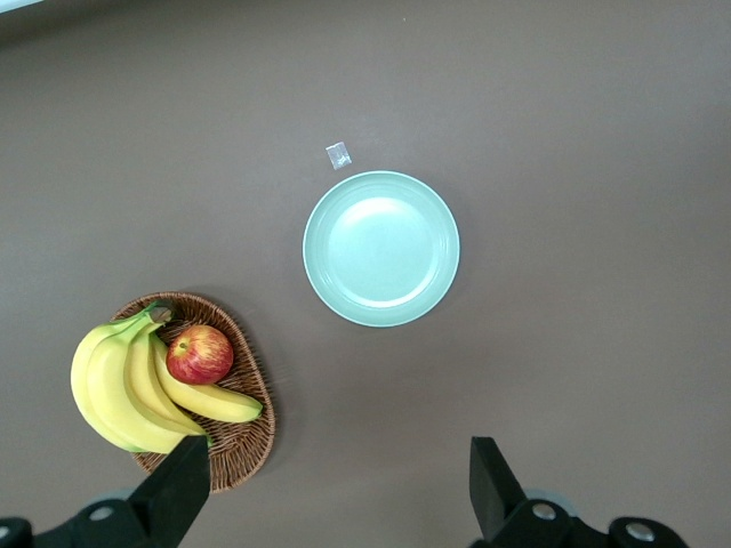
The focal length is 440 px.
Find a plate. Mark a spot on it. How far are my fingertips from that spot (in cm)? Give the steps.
Where the fingertips would meet: pixel (341, 446), depth ≈ 16.4 cm
Plate: pixel (382, 236), depth ≈ 57.9 cm
Forward = object depth - fingertip depth = 57.9 - 16.4 = 41.5 cm
Right of the fingertips ≈ 2.7 cm
Down from the fingertips ≈ -11.7 cm
Straight-line distance = √(forward² + right² + down²) = √(41.5² + 2.7² + (-11.7)²) = 43.2 cm
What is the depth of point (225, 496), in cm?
62.4
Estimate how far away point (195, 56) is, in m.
0.559
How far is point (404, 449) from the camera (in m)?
0.613
